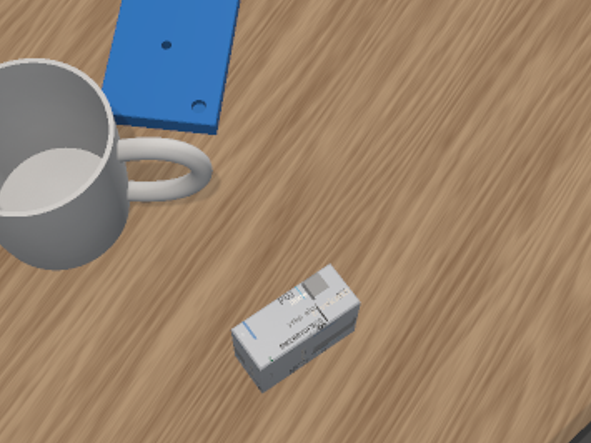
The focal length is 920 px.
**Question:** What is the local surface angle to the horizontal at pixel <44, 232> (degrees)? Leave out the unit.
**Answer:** 89

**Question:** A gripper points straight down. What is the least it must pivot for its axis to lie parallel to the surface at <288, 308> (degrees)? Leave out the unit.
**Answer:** 90

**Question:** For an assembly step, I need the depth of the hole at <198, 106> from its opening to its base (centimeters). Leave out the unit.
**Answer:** 0.4

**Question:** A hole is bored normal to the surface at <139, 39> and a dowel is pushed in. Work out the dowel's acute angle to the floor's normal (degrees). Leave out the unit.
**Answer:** 0

